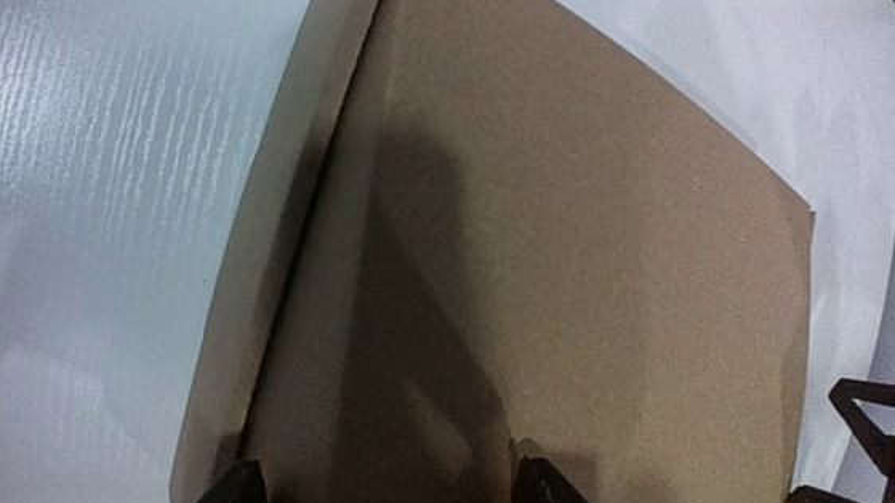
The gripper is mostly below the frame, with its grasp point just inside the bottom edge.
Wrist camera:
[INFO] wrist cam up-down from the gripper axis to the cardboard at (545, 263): Up by 2.5 centimeters.
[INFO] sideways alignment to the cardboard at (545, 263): Right by 3.6 centimeters.
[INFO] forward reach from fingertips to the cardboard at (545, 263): 3.8 centimeters.
